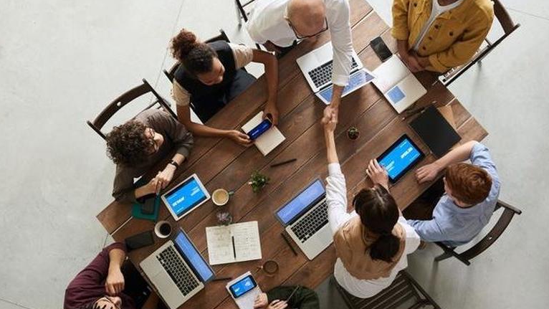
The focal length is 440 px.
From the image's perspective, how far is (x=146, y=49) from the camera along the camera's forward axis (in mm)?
3642

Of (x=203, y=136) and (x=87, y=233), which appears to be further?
(x=87, y=233)

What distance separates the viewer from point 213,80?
7.97 feet

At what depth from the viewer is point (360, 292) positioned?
233 cm

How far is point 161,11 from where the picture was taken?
3716mm

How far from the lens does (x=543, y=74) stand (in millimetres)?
3463

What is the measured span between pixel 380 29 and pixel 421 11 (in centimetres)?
27

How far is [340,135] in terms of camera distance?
2.48 metres

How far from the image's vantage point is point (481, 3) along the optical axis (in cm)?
225

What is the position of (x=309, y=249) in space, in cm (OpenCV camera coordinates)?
(19, 51, 235)

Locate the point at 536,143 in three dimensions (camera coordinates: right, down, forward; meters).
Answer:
(1.99, -0.08, 3.33)

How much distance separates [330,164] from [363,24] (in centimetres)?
91

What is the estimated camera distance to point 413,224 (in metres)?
2.46

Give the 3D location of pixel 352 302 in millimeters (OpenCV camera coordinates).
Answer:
(450, 855, 2531)

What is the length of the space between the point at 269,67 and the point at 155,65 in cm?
145

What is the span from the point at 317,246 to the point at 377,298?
0.55 metres

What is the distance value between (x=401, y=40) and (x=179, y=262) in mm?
1776

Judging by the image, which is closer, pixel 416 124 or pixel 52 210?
pixel 416 124

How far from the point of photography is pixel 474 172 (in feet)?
6.91

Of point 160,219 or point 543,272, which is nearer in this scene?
point 160,219

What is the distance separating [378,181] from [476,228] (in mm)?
567
